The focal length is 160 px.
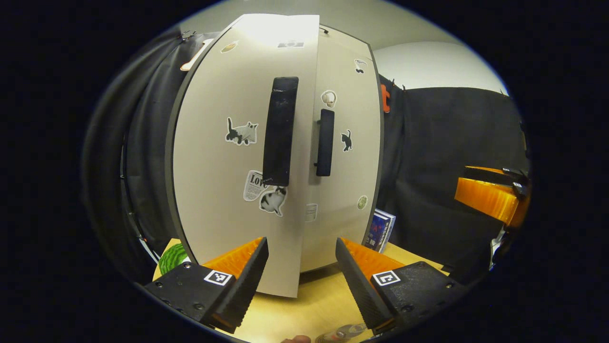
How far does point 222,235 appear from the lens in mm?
217

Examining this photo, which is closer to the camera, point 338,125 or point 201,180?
point 201,180

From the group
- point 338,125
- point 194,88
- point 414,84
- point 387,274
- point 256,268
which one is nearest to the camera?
point 387,274

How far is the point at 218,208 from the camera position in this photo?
8.23 inches

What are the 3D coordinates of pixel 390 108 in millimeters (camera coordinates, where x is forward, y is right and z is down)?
(838, 602, -513)

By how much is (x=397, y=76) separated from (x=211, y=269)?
4.826 feet

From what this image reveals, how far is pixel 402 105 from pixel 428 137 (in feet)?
1.124

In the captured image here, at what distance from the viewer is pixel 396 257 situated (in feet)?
1.551

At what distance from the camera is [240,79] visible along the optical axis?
181 mm

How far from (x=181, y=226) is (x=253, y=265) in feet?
0.693

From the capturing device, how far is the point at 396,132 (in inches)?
33.83

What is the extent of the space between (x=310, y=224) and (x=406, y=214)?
0.927 m

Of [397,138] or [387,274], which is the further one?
[397,138]

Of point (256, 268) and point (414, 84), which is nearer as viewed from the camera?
point (256, 268)

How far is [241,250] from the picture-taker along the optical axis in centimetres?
10.9

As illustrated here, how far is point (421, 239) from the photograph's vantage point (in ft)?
2.503

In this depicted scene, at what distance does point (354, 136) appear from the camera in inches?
12.03

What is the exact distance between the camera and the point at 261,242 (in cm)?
13.1

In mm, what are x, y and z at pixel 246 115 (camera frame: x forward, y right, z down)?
(198, -84, -98)

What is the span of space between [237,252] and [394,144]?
41.47 inches

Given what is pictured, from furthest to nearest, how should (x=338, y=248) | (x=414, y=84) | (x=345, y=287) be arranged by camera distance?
(x=414, y=84) > (x=345, y=287) > (x=338, y=248)

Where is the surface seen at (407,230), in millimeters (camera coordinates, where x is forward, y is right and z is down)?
(840, 751, 462)

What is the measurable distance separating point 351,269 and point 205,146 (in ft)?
0.796
